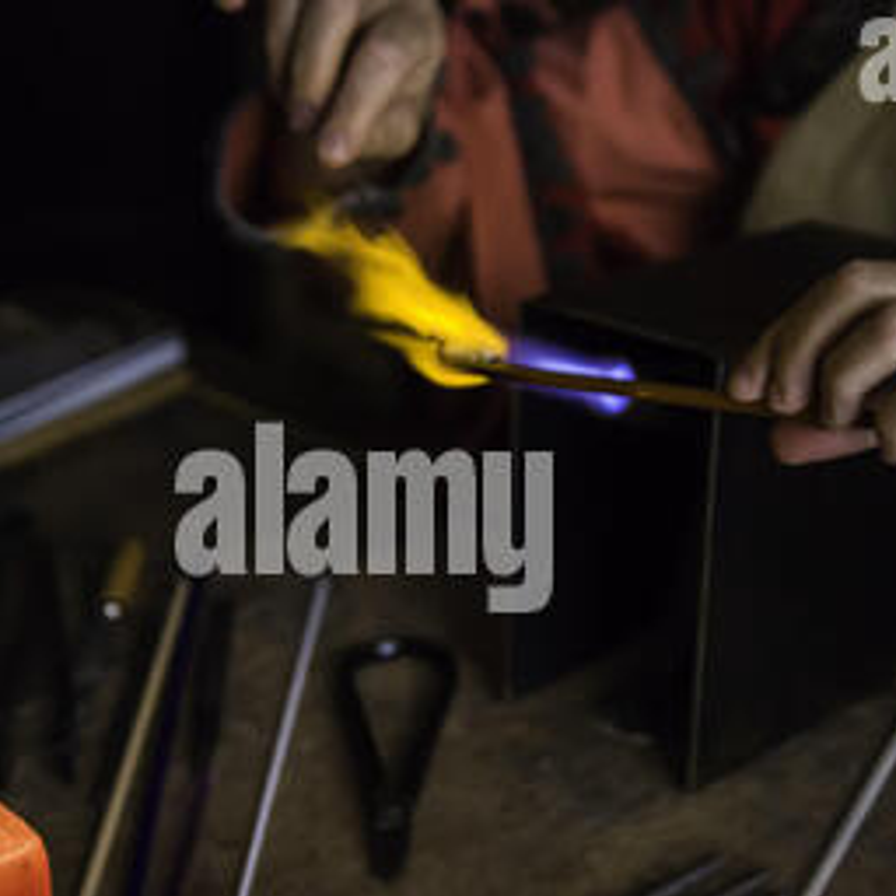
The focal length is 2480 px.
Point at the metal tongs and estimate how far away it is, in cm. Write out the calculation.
Pixel: (414, 754)
Opposite edges: (386, 876), (400, 638)
Apparent size = √((400 − 386)² + (876 − 638)²) = 238 px
True size ≈ 8.3 cm
Distance from the camera = focal length × true size ÷ apparent size = 2480 × 8.3 ÷ 238 = 86.5 cm
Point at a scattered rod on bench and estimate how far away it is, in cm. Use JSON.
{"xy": [197, 803], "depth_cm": 88.8}
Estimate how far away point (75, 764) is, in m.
0.911
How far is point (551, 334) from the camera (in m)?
0.896
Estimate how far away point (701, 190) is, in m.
1.252
